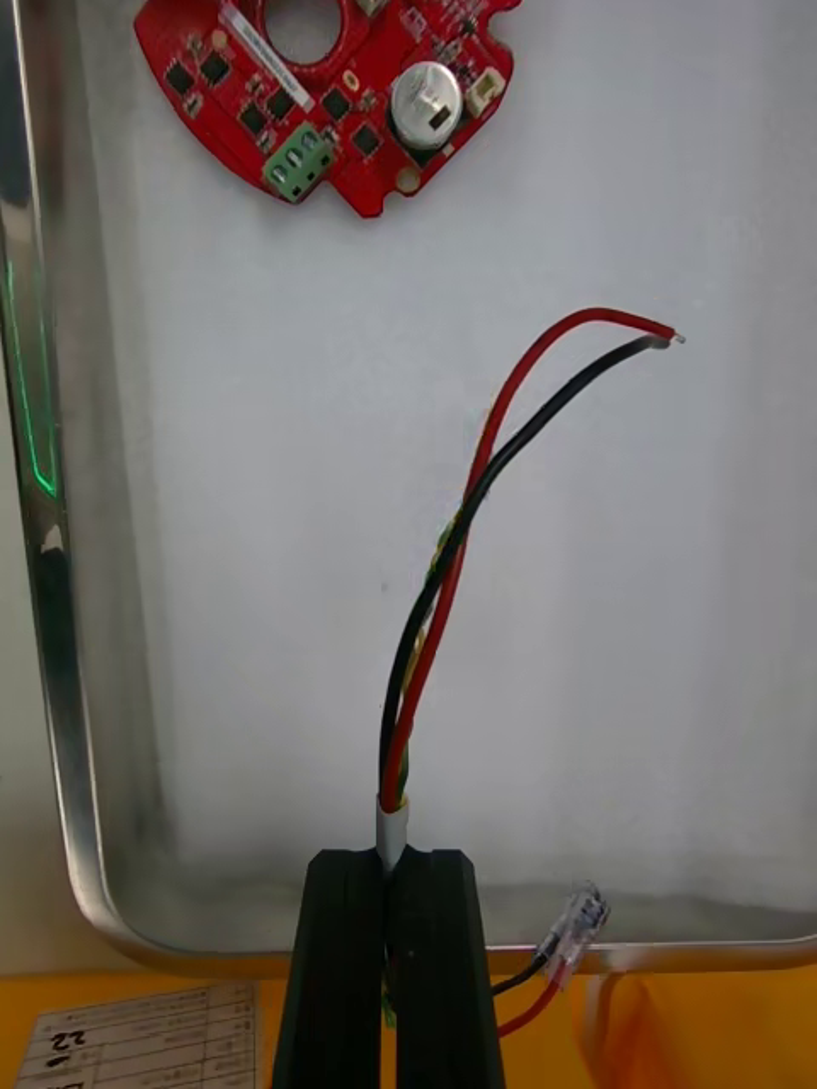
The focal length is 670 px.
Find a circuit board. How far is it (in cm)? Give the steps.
Position in the image: (222, 74)
Edges: (176, 108), (496, 108)
Apparent size = 496 - 176 = 320 px
Actual size ≈ 7.8 cm
Depth = focal length × actual size / apparent size = 670 × 7.8 / 320 = 16.3 cm
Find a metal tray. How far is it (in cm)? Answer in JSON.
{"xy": [84, 361], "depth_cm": 17.2}
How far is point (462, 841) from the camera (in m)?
0.224
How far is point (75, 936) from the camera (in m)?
0.235
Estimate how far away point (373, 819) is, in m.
0.221
